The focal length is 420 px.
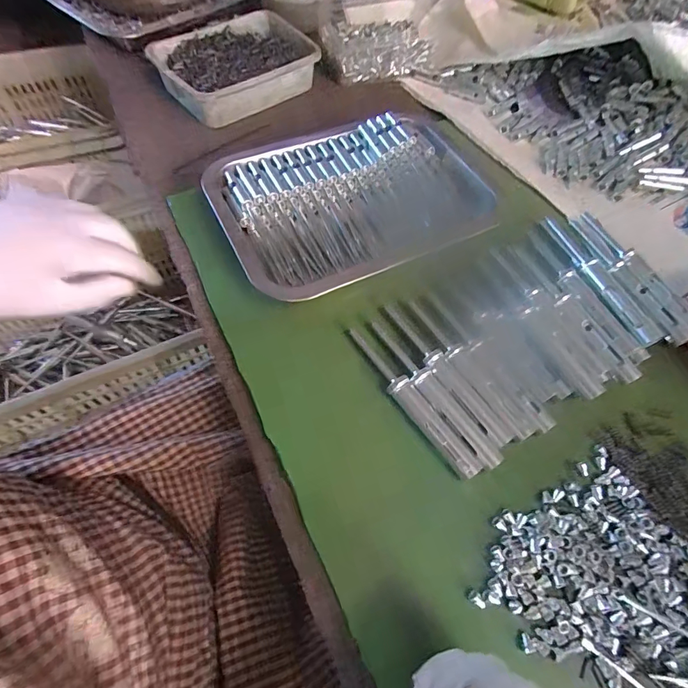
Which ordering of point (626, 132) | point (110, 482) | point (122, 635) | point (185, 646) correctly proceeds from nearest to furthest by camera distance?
point (122, 635) → point (185, 646) → point (110, 482) → point (626, 132)

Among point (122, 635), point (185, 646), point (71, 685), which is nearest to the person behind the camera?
point (71, 685)

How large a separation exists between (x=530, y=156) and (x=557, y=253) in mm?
181

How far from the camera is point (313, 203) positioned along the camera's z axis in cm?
41.9

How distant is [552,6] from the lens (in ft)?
2.170

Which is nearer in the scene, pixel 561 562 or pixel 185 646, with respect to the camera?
pixel 561 562

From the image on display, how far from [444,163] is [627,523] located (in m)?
0.365

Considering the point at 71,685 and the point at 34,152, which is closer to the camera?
the point at 71,685

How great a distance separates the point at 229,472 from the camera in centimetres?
44.9

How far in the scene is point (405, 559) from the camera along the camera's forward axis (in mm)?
283

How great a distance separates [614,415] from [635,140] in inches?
14.70

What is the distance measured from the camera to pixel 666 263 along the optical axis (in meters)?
0.433

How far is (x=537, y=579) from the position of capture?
0.275 meters

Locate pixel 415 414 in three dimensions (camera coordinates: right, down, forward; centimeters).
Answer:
(5.4, 5.3, 31.5)

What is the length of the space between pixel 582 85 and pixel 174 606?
2.456ft

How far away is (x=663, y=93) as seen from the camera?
21.22 inches

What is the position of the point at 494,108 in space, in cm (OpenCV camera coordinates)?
(19.1, -29.8, 53.0)

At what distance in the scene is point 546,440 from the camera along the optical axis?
325 mm

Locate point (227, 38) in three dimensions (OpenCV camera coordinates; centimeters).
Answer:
(-14.5, -38.2, 52.5)

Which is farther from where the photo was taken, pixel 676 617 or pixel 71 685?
pixel 676 617

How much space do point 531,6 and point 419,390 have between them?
2.330 ft

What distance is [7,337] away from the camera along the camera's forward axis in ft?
3.013

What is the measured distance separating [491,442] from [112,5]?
2.364ft
